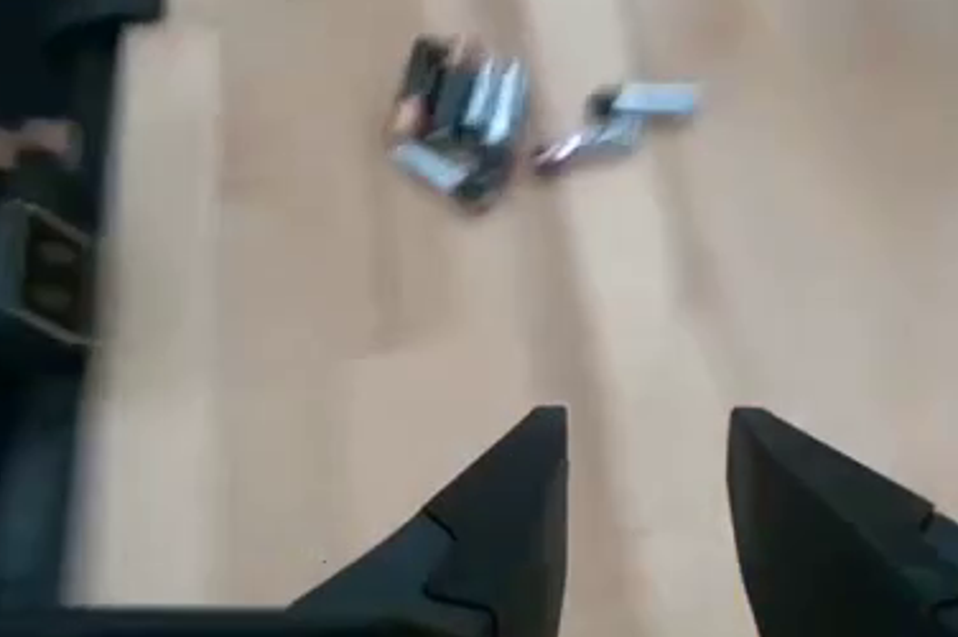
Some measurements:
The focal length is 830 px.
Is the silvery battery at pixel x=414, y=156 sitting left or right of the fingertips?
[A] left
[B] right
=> A
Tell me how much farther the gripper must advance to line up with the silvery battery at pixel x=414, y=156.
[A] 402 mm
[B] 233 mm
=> B
